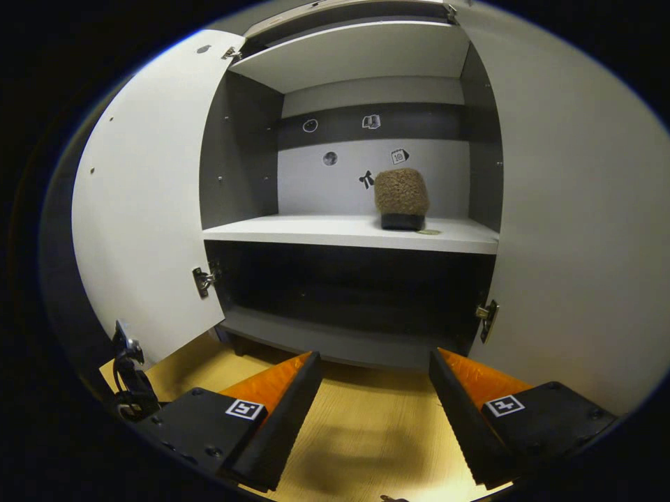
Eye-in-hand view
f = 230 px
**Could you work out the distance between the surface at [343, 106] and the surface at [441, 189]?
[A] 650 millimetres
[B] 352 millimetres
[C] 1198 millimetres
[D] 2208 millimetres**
B

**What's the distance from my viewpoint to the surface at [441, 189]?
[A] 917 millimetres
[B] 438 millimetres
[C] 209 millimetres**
B

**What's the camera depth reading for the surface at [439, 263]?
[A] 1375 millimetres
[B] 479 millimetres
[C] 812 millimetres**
B

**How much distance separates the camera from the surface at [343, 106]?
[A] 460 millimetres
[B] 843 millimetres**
A

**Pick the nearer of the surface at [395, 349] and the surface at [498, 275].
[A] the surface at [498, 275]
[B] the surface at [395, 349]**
A

